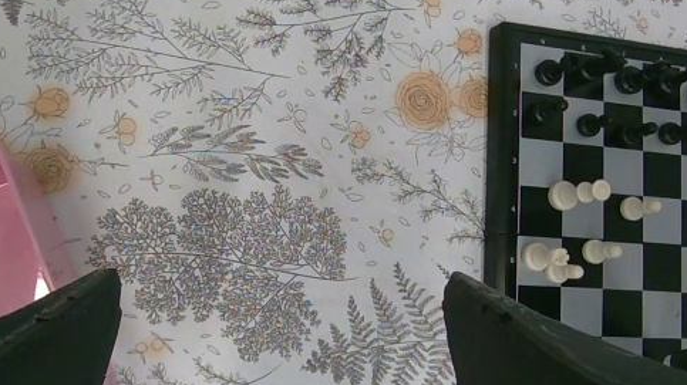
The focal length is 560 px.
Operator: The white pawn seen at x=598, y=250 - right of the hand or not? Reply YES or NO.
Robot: YES
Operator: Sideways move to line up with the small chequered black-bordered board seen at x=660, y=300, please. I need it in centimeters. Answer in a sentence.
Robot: Relative to the jaws, the side-to-side position of the small chequered black-bordered board seen at x=660, y=300 is 25.7 centimeters right.
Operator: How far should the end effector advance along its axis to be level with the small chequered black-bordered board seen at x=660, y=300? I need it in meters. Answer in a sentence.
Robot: In the gripper's forward direction, the gap from the tips to the small chequered black-bordered board seen at x=660, y=300 measures 0.117 meters.
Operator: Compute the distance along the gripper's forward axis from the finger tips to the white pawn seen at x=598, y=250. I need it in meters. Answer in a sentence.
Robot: The axial distance from the jaws to the white pawn seen at x=598, y=250 is 0.135 meters.
